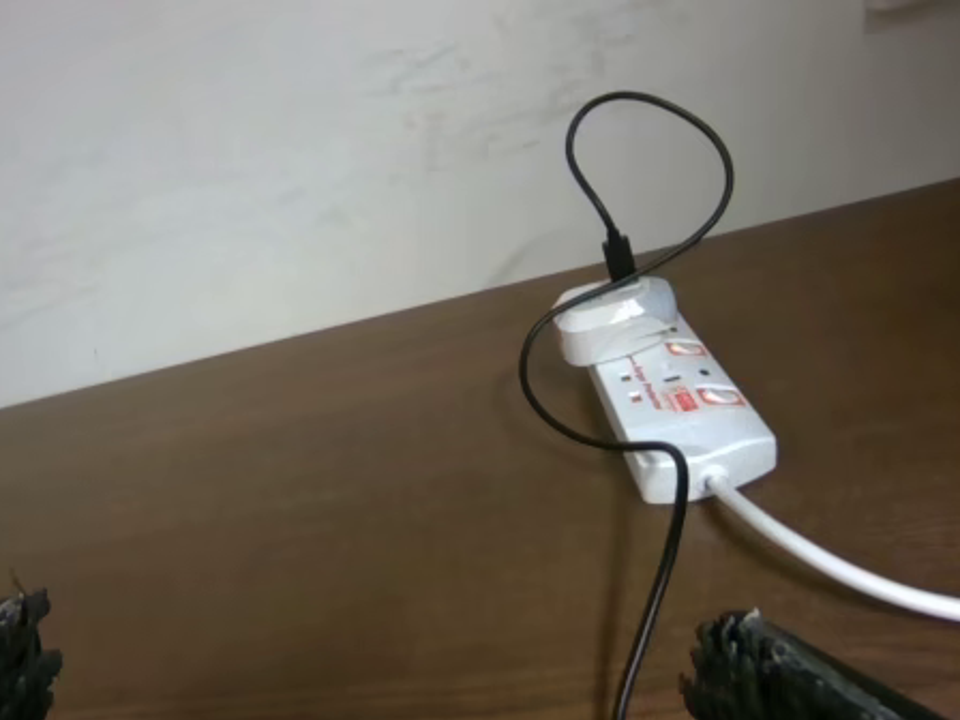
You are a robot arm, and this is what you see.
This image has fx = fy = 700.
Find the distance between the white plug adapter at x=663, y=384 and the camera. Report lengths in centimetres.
37.8
